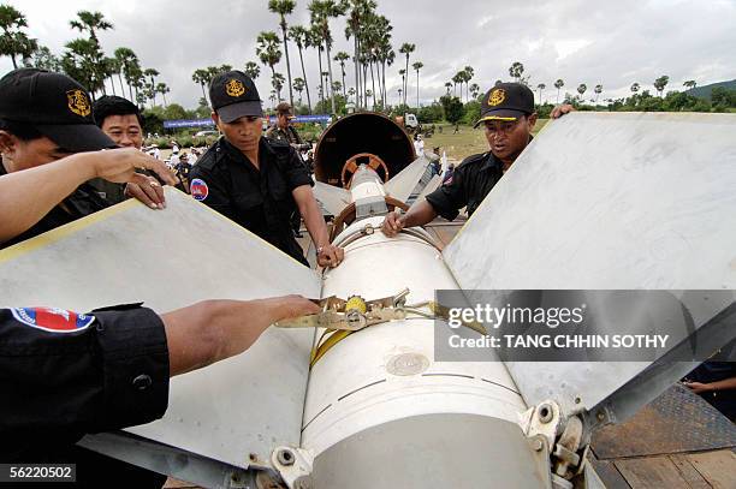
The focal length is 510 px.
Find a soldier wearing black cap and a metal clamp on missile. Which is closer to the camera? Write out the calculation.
Soldier wearing black cap: at (257, 174), depth ~ 188.0 cm
Metal clamp on missile: at (351, 312), depth ~ 123.8 cm
Compare the depths: 123.8 < 188.0
Answer: metal clamp on missile
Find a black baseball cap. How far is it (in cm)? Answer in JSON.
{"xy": [506, 102], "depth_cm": 185.4}
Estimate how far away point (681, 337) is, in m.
0.895
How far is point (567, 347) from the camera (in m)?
1.063
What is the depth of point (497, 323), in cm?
123.1
